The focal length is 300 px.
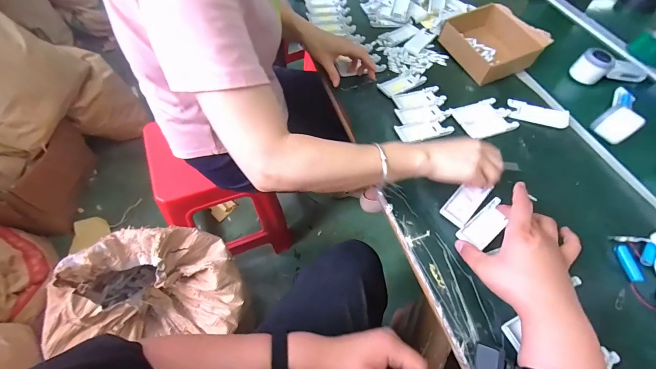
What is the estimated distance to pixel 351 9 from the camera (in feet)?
2.454

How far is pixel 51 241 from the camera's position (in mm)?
1040

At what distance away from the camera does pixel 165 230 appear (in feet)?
2.025

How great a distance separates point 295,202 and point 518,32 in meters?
0.863

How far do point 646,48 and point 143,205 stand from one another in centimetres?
161.5

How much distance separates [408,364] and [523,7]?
1.017 metres

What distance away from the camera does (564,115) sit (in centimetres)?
57.1

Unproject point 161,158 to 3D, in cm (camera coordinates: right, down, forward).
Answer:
(-45.1, -7.1, 80.8)

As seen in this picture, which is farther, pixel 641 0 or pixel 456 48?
pixel 641 0

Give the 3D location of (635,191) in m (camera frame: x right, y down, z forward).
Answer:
(0.493, 0.011, 0.486)

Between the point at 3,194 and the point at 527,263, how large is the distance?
1254mm

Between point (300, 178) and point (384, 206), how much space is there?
16.6 centimetres

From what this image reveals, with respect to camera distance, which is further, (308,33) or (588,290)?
(308,33)

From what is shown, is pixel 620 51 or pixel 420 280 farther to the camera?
pixel 620 51

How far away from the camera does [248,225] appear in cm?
116.3

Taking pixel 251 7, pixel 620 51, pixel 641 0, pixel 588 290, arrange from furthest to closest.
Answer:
1. pixel 641 0
2. pixel 620 51
3. pixel 588 290
4. pixel 251 7

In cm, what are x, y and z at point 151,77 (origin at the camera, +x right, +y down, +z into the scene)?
(-27.2, -16.5, 45.9)

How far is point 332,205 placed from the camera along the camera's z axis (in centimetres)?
120.2

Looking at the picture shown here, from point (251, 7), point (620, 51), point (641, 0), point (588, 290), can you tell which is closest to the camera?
point (251, 7)

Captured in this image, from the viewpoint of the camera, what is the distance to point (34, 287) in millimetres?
821

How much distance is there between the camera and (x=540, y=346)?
303mm

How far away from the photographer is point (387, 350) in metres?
0.356

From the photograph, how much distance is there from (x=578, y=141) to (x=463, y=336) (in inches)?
16.35
